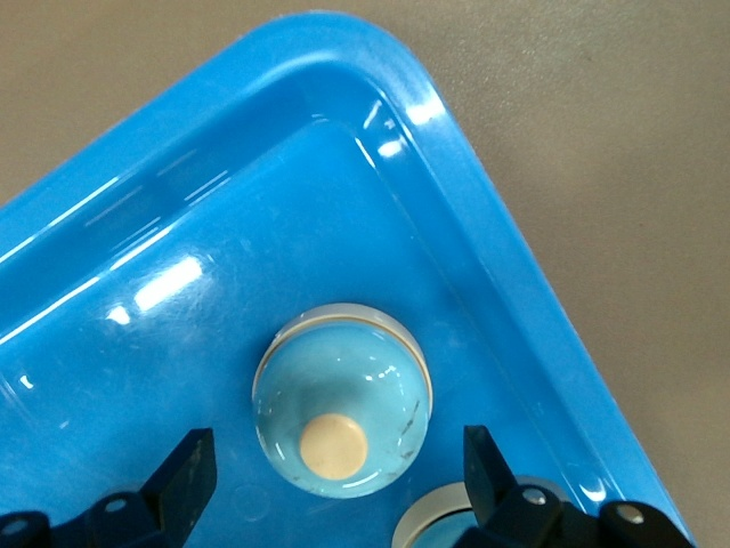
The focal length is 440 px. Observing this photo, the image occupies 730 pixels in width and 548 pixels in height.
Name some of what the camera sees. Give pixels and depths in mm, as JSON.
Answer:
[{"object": "light-blue dome bell", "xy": [342, 400], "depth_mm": 132}]

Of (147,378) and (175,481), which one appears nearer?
(175,481)

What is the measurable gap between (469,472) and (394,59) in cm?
12.6

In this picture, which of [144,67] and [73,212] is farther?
[144,67]

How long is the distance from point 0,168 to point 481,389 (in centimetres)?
19.3

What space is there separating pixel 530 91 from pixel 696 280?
0.09m

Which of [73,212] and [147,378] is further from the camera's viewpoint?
[147,378]

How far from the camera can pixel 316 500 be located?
0.18 m

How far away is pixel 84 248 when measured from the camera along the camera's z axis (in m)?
0.14

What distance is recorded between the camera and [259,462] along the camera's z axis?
175 mm

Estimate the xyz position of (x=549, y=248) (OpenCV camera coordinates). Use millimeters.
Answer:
(67, -10, 162)

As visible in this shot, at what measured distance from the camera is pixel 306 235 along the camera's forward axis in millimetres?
158

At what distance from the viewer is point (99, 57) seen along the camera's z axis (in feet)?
0.49

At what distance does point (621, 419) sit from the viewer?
0.459 feet

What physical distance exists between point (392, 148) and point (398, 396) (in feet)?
0.25

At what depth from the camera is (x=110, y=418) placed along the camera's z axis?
0.17 m

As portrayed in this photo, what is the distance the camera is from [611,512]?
3.83 inches

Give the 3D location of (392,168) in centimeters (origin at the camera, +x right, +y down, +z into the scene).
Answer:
(0.8, -3.6, 14.7)
